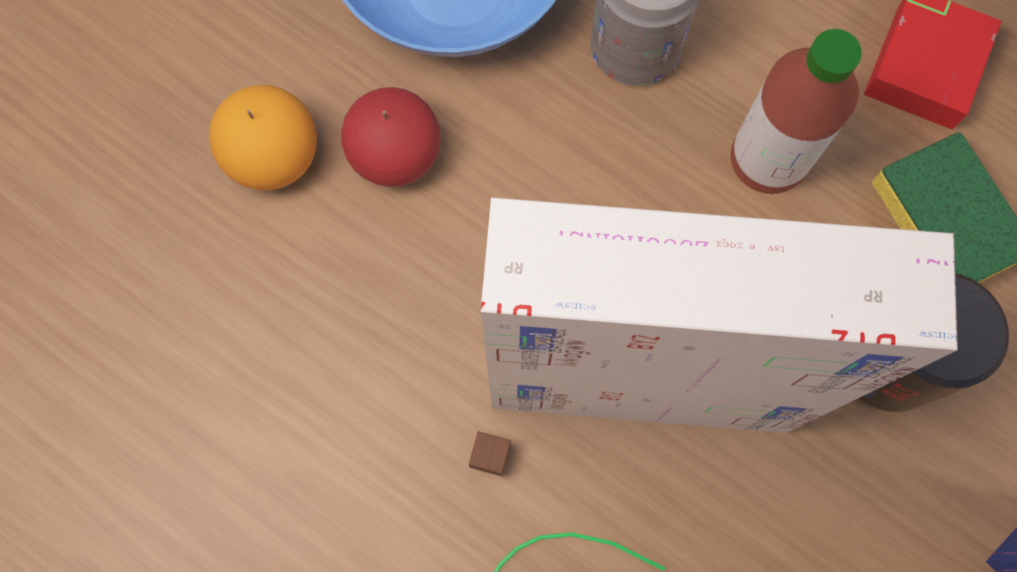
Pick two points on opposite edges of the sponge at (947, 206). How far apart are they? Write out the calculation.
Physical span ≈ 10.3 cm
Endpoints: (913, 153), (992, 275)
Span in the image = √((992 − 913)² + (275 − 153)²) = 145 px
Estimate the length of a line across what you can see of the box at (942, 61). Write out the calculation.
Physical span ≈ 7.5 cm
Endpoints: (885, 39), (981, 76)
Span in the image = √((981 − 885)² + (76 − 39)²) = 103 px
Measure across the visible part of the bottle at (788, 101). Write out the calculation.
Physical span ≈ 5.7 cm
Endpoints: (764, 83), (834, 136)
Span in the image = √((834 − 764)² + (136 − 83)²) = 88 px
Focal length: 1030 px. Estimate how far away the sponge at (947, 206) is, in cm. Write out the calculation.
Distance = focal length × physical span ÷ span in the image = 1030 × 10.3 ÷ 145 = 73.2 cm
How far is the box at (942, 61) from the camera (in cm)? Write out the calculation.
Distance = focal length × physical span ÷ span in the image = 1030 × 7.5 ÷ 103 = 75.0 cm
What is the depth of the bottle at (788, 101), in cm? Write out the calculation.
Distance = focal length × physical span ÷ span in the image = 1030 × 5.7 ÷ 88 = 66.7 cm
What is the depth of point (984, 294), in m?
0.643
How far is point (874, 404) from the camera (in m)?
0.725
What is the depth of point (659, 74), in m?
0.784
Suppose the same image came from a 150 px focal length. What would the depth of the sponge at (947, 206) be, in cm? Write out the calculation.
Distance = focal length × physical span ÷ span in the image = 150 × 10.3 ÷ 145 = 10.7 cm
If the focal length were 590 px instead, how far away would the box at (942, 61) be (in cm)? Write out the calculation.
Distance = focal length × physical span ÷ span in the image = 590 × 7.5 ÷ 103 = 43.0 cm
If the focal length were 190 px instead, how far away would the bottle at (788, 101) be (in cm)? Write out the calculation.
Distance = focal length × physical span ÷ span in the image = 190 × 5.7 ÷ 88 = 12.3 cm
